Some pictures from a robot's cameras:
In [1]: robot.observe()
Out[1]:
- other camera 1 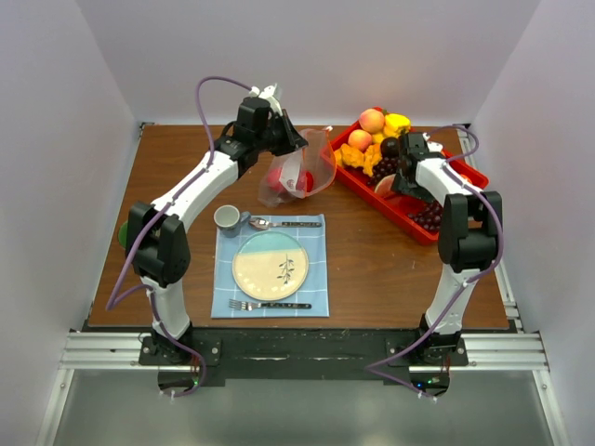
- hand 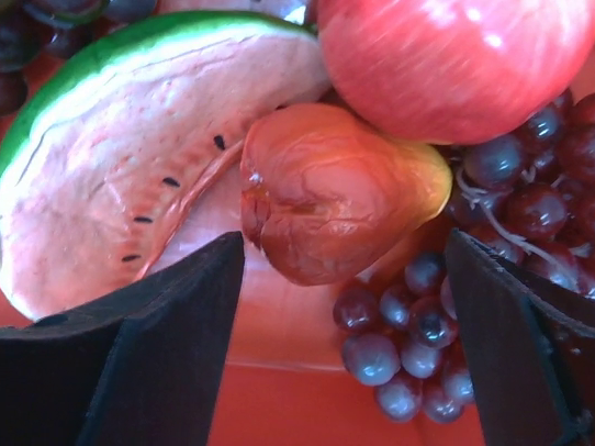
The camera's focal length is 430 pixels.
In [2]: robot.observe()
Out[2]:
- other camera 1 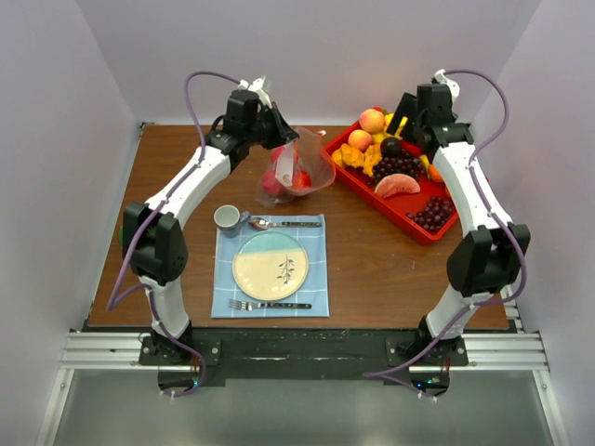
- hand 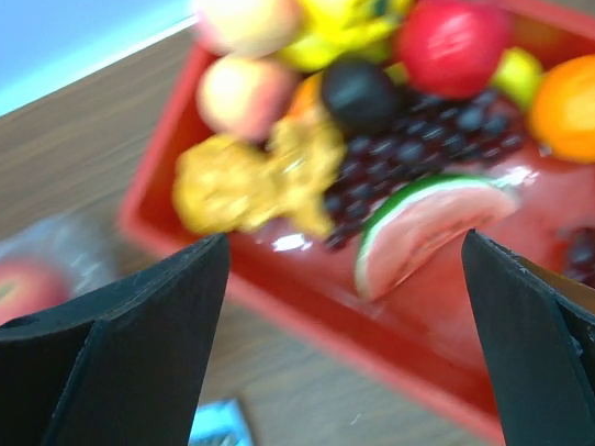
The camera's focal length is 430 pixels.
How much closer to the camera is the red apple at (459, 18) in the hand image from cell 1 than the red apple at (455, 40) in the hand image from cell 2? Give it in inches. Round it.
7 inches
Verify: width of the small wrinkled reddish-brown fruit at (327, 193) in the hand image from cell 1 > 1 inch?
Yes
